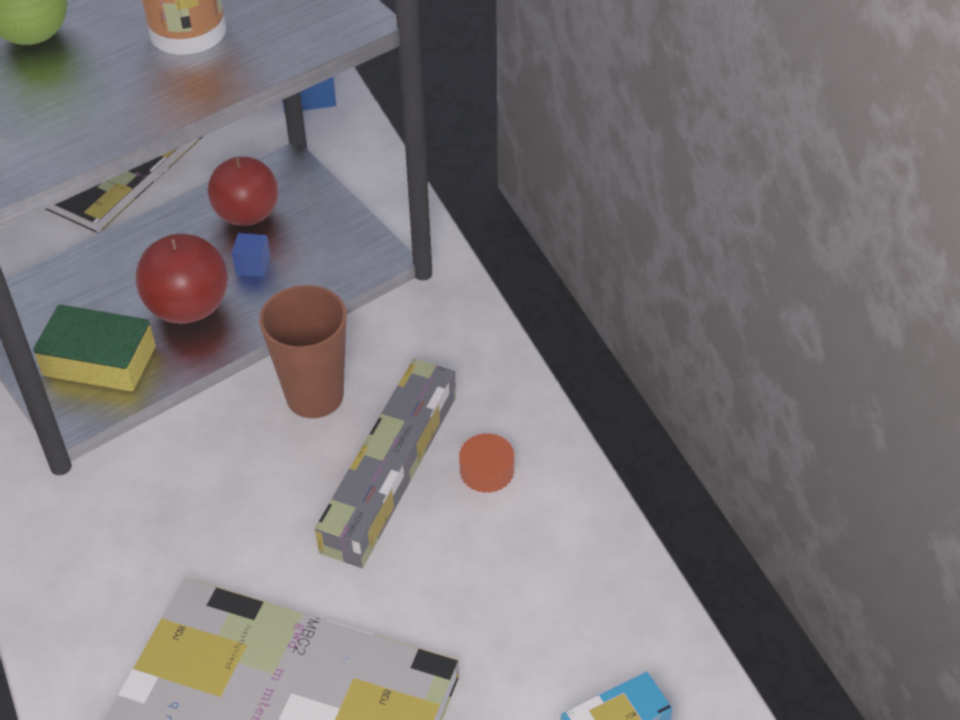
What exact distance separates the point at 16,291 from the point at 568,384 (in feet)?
3.095

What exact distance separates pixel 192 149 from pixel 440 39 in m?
1.204

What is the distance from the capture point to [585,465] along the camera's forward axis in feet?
4.309

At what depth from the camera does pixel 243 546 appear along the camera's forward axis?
1.263 meters

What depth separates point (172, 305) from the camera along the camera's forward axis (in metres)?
1.360

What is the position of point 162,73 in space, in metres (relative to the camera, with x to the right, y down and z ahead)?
(-0.254, -0.229, 1.210)

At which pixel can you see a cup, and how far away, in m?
(311, 365), 1.285 m

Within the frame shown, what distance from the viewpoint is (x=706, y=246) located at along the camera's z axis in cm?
180.6

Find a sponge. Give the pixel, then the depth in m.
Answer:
(95, 347), 1.340 m

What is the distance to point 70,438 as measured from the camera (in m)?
1.320

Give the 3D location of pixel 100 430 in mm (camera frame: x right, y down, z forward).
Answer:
(-333, 62, 1325)

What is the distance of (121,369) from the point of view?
4.369 ft

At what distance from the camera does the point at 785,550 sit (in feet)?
6.176

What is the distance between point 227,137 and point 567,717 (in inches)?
30.79

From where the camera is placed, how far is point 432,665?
1156 mm

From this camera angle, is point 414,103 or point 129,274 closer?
point 414,103

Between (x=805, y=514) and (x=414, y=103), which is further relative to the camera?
(x=805, y=514)

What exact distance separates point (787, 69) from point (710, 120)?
196mm

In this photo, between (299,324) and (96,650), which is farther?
(299,324)
